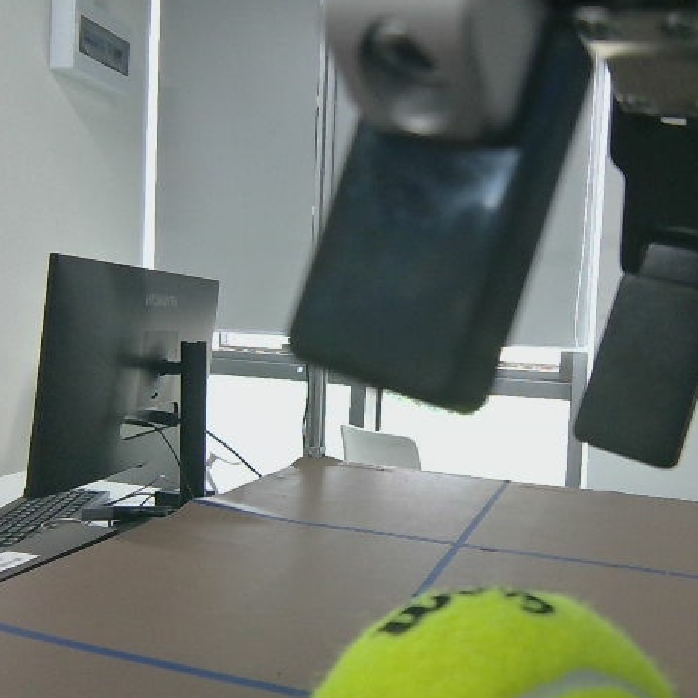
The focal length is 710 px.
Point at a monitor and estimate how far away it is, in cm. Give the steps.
Position in the image: (118, 325)
Edges: (113, 477), (135, 266)
Size in pixels = sqrt((135 - 113)^2 + (477 - 266)^2) = 212 px
Actual size ≈ 31.8 cm
Depth = focal length * actual size / size in pixels = 710 * 31.8 / 212 = 106.5 cm
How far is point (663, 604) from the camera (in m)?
0.755
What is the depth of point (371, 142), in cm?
9.2
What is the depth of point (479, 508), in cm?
109.0
